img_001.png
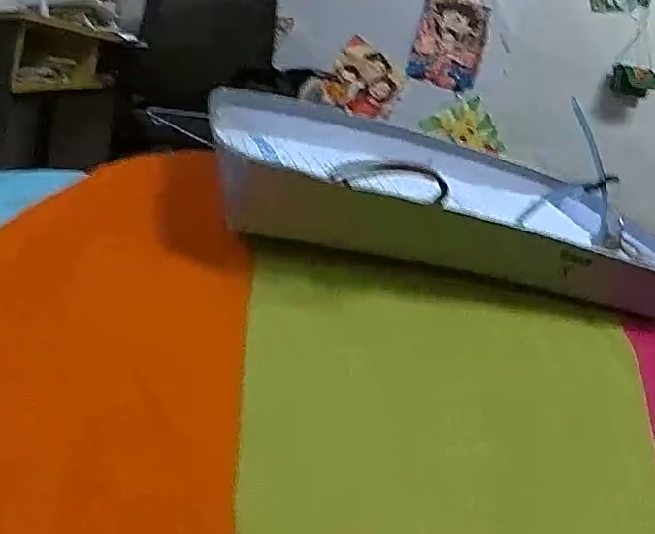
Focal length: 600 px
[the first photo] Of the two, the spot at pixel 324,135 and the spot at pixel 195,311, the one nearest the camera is the spot at pixel 195,311.
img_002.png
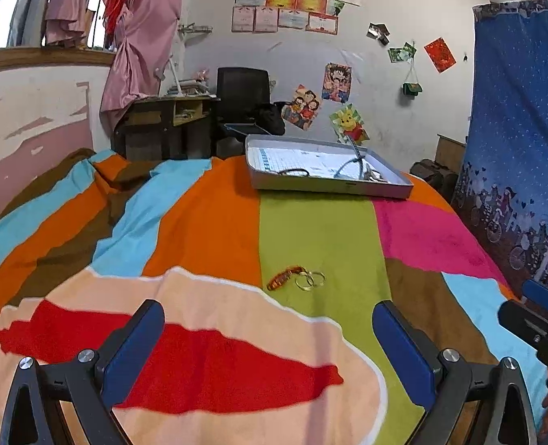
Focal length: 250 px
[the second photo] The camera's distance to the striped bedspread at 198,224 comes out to 38.3 cm.
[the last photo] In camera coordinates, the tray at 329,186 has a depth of 44.1 cm.
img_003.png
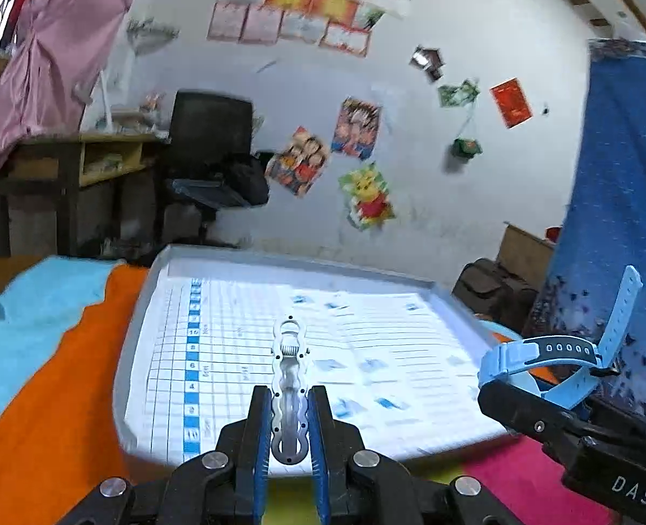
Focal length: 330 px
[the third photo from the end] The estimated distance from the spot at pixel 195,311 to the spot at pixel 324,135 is 28.7 cm.
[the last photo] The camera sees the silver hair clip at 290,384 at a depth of 10.8 cm.
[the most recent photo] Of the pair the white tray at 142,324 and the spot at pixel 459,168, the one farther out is the spot at pixel 459,168.
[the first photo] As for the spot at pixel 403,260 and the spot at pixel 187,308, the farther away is the spot at pixel 403,260.
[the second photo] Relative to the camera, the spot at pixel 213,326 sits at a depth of 25.5 cm.
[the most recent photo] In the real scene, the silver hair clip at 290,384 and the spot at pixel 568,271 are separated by 118.7 cm, point to point.
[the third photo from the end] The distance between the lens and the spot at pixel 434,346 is 26.8 cm.
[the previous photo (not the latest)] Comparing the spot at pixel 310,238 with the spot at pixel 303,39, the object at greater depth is the spot at pixel 303,39.
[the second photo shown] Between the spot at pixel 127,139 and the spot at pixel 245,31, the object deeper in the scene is the spot at pixel 245,31.
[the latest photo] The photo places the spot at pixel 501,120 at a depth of 201.3 cm.
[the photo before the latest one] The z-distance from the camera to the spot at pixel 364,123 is 212.2 cm.
